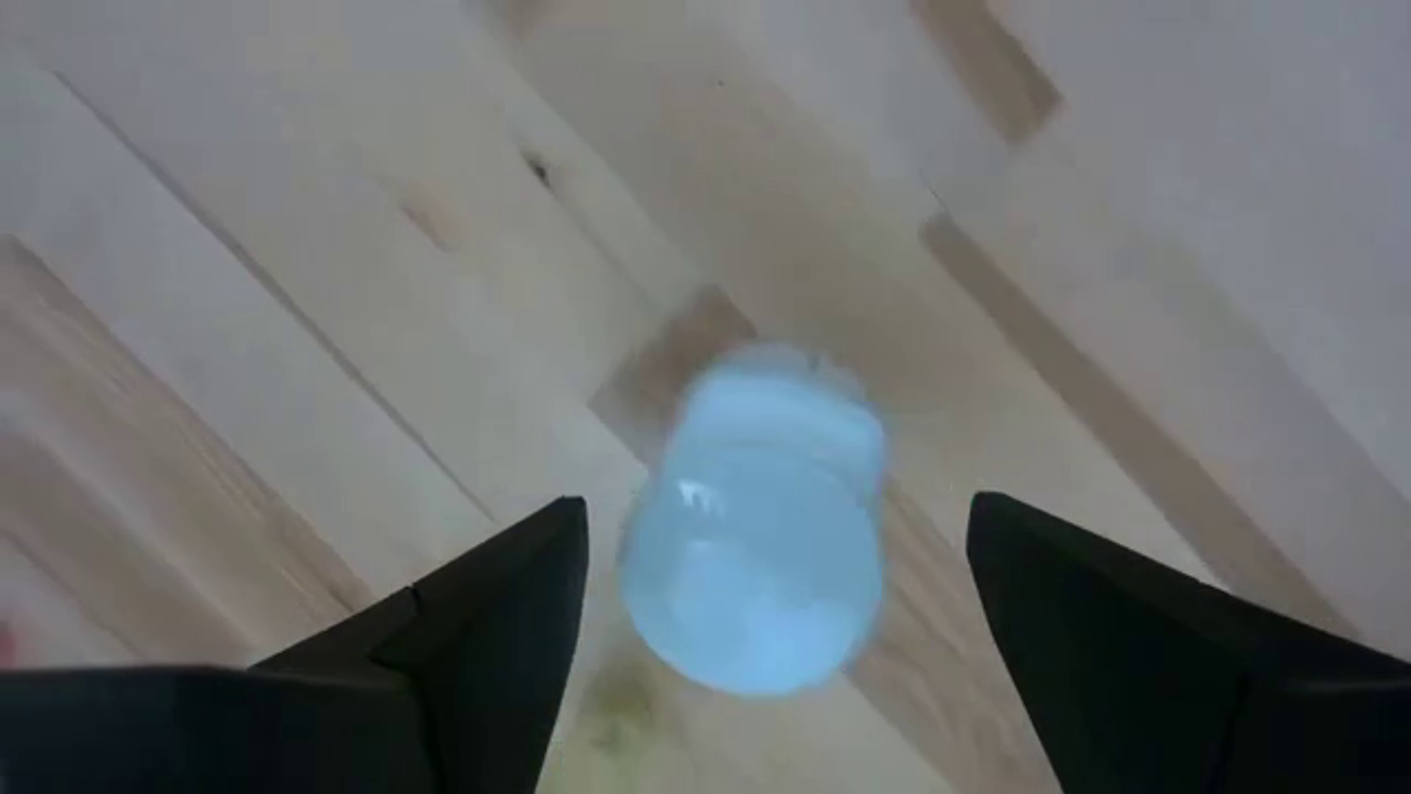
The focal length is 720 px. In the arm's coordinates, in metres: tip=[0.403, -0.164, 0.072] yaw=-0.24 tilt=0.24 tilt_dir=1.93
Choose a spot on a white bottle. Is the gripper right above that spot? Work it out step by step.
White bottle: pixel (752, 550)
Going straight down, the gripper lands at: (777, 529)
Offset right in the image: about -0.003 m
Offset up in the image: about -0.001 m
Image right, in the arm's axes = (cos(yaw), sin(yaw)) = (cos(-0.24), sin(-0.24)) = (0.971, -0.238)
Image up, in the arm's axes = (-sin(yaw), cos(yaw)) = (0.238, 0.971)
Move = offset right * image right + offset up * image up = -0.003 * (0.971, -0.238) + (-0.001) * (0.238, 0.971) = (-0.003, 0.000) m
Target = tip + move = (0.403, -0.164) + (-0.003, 0.000) = (0.400, -0.164) m
Length of the move = sqrt((-0.003)^2 + 0.000^2) = 0.003 m
Lined up (within 0.02 m)? 0.003 < 0.02, so yes
